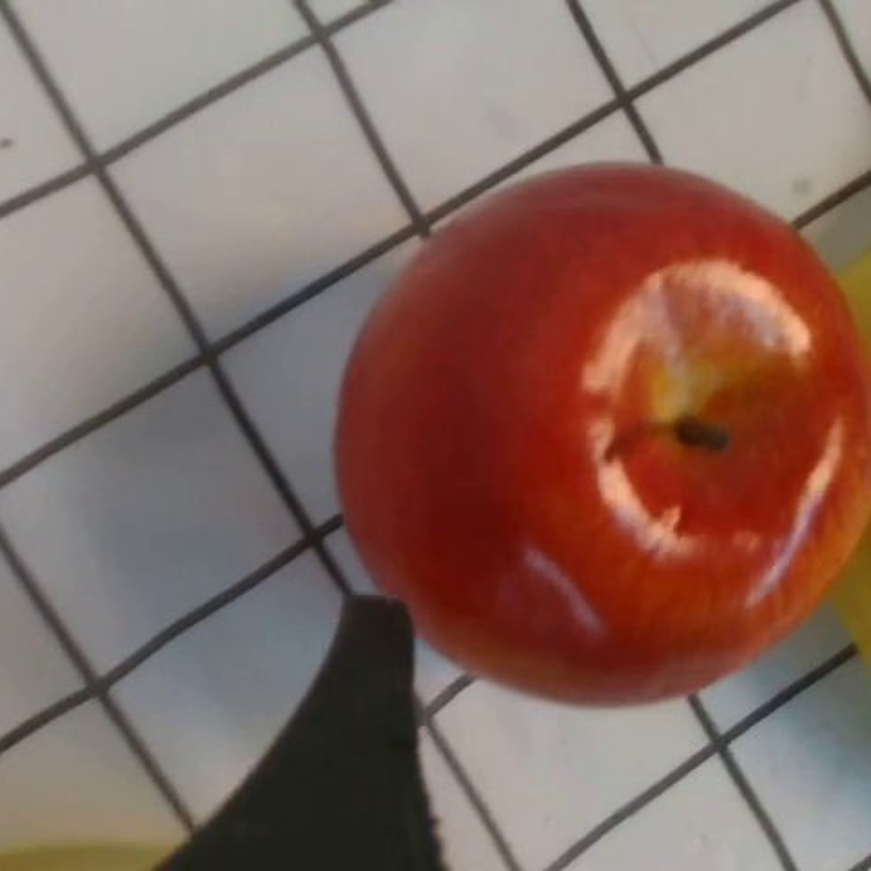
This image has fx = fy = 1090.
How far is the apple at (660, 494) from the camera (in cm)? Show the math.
Actual size ≈ 7.5 cm
Endpoints: (438, 234), (782, 636)
Apparent size = √((782 - 438)² + (636 - 234)²) = 529 px
Distance from the camera = focal length × actual size / apparent size = 1090 × 7.5 / 529 = 15.5 cm
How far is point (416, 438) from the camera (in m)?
0.152
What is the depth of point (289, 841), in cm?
7.3
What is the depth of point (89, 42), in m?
0.208
